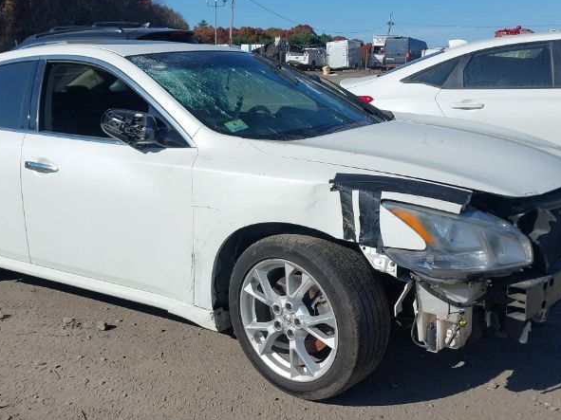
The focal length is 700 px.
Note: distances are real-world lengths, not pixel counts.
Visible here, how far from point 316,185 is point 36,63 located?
2254mm

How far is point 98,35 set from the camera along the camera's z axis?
19.9 ft

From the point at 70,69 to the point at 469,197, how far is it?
2.60 metres

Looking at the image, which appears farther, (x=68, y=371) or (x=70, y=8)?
(x=70, y=8)

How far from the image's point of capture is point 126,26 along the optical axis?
7.04 meters

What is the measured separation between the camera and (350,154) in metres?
3.40

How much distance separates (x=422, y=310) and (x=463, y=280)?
0.85ft

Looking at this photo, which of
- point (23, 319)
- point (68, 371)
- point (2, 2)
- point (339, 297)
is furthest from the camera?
point (2, 2)

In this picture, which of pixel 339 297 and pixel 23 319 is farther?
pixel 23 319

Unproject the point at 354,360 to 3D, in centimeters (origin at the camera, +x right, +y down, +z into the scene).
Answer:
(33, 67, 313)

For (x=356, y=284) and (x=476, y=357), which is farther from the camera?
(x=476, y=357)

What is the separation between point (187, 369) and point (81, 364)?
0.60 metres

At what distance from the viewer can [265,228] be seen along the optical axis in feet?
11.3

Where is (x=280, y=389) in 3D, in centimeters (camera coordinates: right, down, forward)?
(0, 88, 345)

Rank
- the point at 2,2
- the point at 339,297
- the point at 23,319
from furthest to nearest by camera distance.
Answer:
1. the point at 2,2
2. the point at 23,319
3. the point at 339,297

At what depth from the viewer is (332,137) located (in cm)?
381

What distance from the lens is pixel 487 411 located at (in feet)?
10.8

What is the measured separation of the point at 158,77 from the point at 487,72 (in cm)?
420

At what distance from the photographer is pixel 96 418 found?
10.7 ft

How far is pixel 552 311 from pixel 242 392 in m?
2.09

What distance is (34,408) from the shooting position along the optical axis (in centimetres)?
334

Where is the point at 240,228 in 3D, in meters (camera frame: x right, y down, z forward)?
(-0.19, 0.09, 3.43)

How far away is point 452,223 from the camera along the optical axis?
9.81 feet
